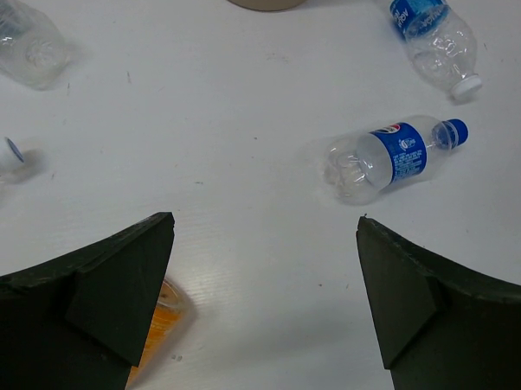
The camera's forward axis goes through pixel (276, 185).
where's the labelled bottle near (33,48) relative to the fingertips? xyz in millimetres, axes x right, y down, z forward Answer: [-262, -167, 220]
